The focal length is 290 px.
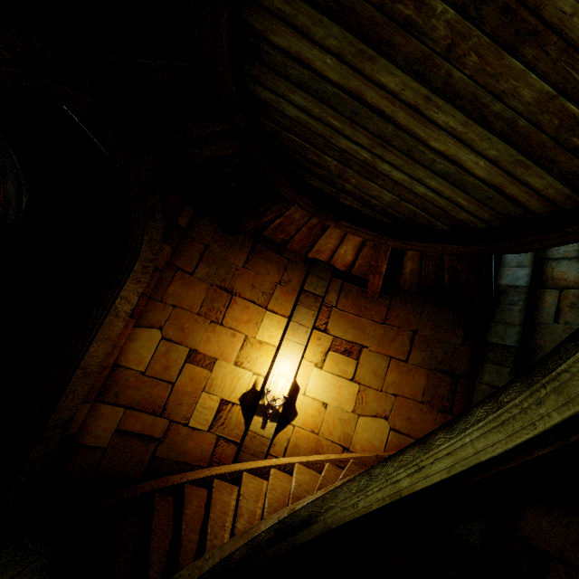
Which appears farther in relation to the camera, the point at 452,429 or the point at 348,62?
the point at 452,429

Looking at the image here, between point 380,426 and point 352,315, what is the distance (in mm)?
2188

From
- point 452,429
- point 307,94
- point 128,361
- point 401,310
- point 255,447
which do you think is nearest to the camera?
point 307,94

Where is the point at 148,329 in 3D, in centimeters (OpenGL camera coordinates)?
(-246, -70, -507)

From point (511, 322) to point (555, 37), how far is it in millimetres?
4507

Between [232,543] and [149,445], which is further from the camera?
[149,445]

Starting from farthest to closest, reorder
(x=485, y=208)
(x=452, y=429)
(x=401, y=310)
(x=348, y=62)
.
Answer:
(x=401, y=310) > (x=485, y=208) > (x=452, y=429) > (x=348, y=62)

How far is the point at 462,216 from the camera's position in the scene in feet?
10.3

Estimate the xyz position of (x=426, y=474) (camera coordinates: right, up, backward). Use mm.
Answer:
(1332, -1797, -2812)

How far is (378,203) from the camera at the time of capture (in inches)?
136

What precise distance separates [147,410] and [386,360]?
4523 millimetres

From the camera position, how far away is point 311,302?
20.2ft

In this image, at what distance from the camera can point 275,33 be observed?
2115 millimetres

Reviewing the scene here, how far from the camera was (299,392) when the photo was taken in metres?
5.81

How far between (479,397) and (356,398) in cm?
205

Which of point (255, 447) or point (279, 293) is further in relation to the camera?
point (279, 293)

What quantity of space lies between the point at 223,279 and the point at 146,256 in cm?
152

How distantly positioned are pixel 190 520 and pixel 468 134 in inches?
215

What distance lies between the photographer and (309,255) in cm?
640

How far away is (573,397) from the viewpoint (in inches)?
88.9

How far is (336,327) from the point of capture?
6.16 metres

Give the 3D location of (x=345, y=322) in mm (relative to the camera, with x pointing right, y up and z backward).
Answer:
(1189, -706, -6188)

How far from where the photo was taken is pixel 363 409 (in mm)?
5582
